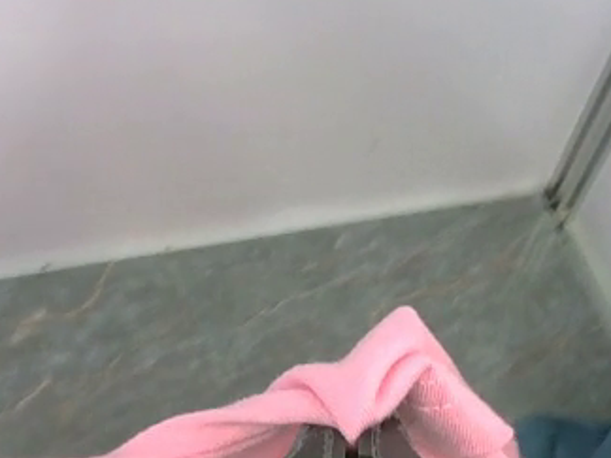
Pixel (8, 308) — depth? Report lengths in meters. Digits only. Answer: 0.637
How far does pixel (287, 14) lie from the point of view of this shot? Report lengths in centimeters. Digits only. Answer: 53.0
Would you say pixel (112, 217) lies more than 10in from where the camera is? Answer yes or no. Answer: Yes
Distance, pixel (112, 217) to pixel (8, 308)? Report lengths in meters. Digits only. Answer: 0.115
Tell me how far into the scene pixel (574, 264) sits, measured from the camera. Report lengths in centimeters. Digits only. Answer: 69.2
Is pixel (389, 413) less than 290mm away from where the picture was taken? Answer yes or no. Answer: Yes
